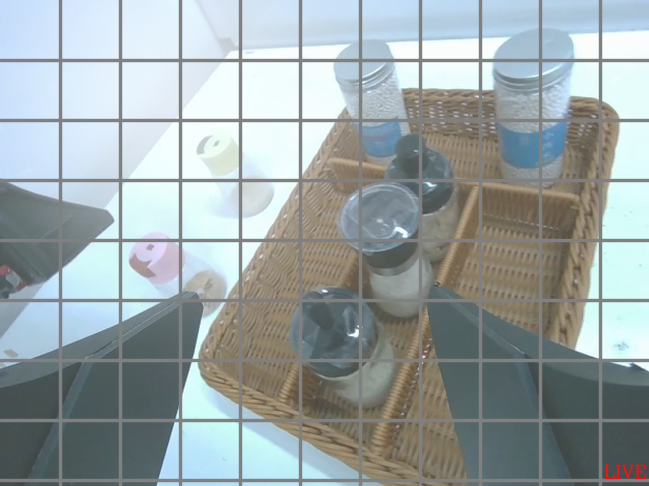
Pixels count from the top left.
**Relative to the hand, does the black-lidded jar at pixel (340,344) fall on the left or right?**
Right.

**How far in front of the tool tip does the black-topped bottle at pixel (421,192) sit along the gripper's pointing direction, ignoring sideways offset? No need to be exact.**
16 centimeters.

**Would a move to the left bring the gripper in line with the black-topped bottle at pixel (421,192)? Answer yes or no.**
No.

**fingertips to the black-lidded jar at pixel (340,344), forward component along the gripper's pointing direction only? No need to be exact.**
4 centimeters.

